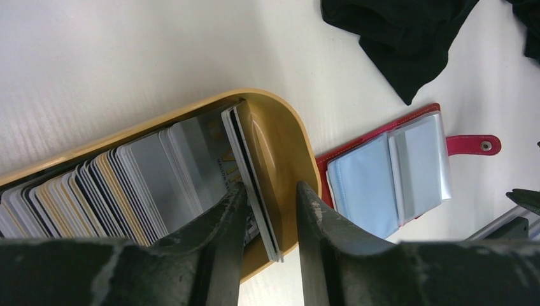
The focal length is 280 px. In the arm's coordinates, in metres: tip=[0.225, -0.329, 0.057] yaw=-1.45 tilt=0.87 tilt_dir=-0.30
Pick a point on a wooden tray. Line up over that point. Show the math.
Wooden tray: pixel (276, 136)
Spot straight below the gripper: (240, 173)
Gap right in the picture ~ 0.017 m
Gap up in the picture ~ 0.027 m
Picture right, in the arm's axes = (cos(yaw), sin(yaw)) = (cos(-1.45), sin(-1.45)) = (0.121, -0.993)
Picture up, in the arm's axes = (-sin(yaw), cos(yaw)) = (0.993, 0.121)
Move = gap right * picture right + gap up * picture up = 0.017 * (0.121, -0.993) + 0.027 * (0.993, 0.121) = (0.029, -0.014) m
Target = tip + move = (0.225, -0.329) + (0.029, -0.014) = (0.254, -0.343) m
Distance to move = sqrt(0.029**2 + (-0.014)**2) = 0.032 m
Already lined up (within 0.02 m)? 0.032 >= 0.02, so no
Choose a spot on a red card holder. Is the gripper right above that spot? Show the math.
Red card holder: pixel (477, 145)
Spot straight below the gripper: (240, 173)
Gap right in the picture ~ 0.238 m
Gap up in the picture ~ 0.014 m
Picture right, in the arm's axes = (cos(yaw), sin(yaw)) = (cos(-1.45), sin(-1.45)) = (0.121, -0.993)
Picture up, in the arm's axes = (-sin(yaw), cos(yaw)) = (0.993, 0.121)
Move = gap right * picture right + gap up * picture up = 0.238 * (0.121, -0.993) + 0.014 * (0.993, 0.121) = (0.043, -0.235) m
Target = tip + move = (0.225, -0.329) + (0.043, -0.235) = (0.268, -0.564) m
Distance to move = sqrt(0.043**2 + (-0.235)**2) = 0.239 m
Lined up (within 0.02 m)? 0.239 >= 0.02, so no
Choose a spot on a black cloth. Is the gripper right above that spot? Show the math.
Black cloth: pixel (407, 29)
Spot straight below the gripper: (240, 173)
Gap right in the picture ~ 0.140 m
Gap up in the picture ~ 0.113 m
Picture right, in the arm's axes = (cos(yaw), sin(yaw)) = (cos(-1.45), sin(-1.45)) = (0.121, -0.993)
Picture up, in the arm's axes = (-sin(yaw), cos(yaw)) = (0.993, 0.121)
Move = gap right * picture right + gap up * picture up = 0.140 * (0.121, -0.993) + 0.113 * (0.993, 0.121) = (0.129, -0.125) m
Target = tip + move = (0.225, -0.329) + (0.129, -0.125) = (0.354, -0.454) m
Distance to move = sqrt(0.129**2 + (-0.125)**2) = 0.180 m
Lined up (within 0.02 m)? 0.180 >= 0.02, so no
